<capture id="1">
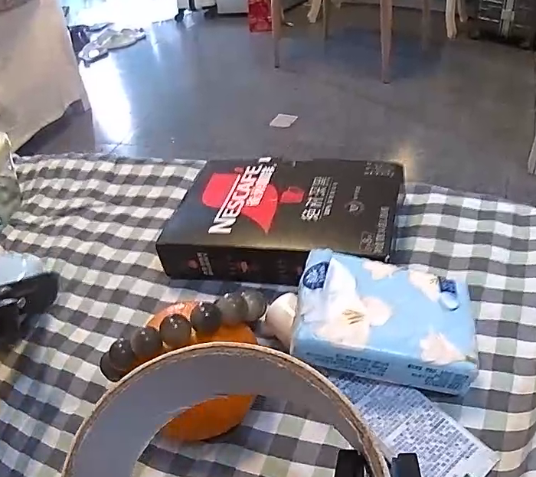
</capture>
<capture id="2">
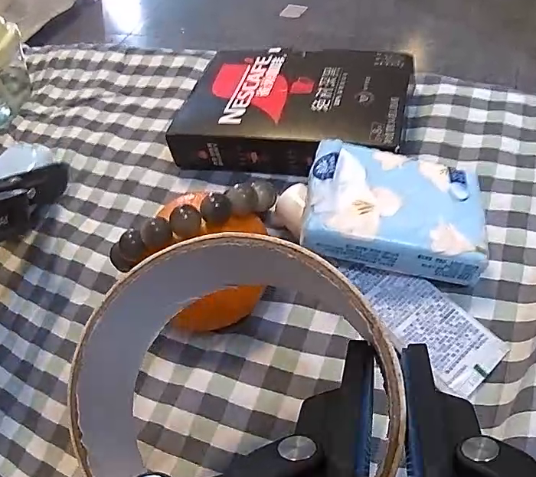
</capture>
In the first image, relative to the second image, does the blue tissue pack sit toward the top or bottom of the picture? bottom
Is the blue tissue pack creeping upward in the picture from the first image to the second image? yes
